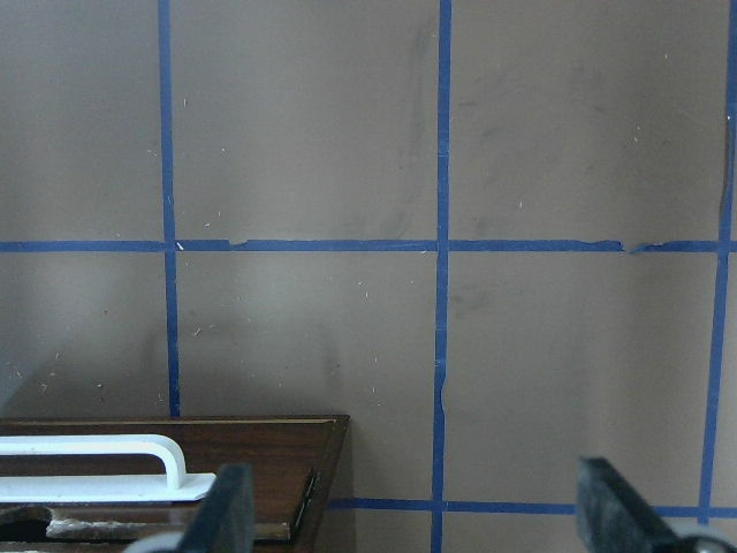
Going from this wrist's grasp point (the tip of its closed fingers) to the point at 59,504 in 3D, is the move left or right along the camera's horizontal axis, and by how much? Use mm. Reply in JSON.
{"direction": "left", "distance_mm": 220}

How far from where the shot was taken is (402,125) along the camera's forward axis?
0.46 metres

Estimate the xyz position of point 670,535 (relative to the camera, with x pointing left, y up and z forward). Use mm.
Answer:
(-63, -54, 112)

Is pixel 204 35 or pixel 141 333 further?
pixel 141 333

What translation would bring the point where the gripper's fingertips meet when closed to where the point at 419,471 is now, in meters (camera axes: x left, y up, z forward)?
(-0.033, -0.119, 0.329)

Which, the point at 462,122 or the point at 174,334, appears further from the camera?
the point at 174,334

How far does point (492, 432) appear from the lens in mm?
482

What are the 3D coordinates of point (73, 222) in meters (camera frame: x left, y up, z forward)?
(0.270, 0.051, 0.486)

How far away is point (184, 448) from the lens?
43.2cm

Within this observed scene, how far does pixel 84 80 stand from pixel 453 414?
44.3cm

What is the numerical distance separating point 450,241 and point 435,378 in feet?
0.41

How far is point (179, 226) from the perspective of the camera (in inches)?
18.90

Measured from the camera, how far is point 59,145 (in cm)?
47.9

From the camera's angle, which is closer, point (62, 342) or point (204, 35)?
point (204, 35)

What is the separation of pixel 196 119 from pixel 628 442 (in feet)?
1.57

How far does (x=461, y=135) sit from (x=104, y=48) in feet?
1.05

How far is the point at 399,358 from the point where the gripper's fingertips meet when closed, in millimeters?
321

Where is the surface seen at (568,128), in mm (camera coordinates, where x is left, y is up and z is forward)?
(-168, 127, 452)

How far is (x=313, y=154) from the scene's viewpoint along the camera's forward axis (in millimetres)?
467

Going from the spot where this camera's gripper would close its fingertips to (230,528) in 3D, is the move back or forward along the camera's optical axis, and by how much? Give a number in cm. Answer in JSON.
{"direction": "back", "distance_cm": 3.8}

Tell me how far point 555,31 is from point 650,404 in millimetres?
332

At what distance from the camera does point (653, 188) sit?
453 millimetres

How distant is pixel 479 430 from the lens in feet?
1.58

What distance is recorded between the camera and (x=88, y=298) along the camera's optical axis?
0.49 meters
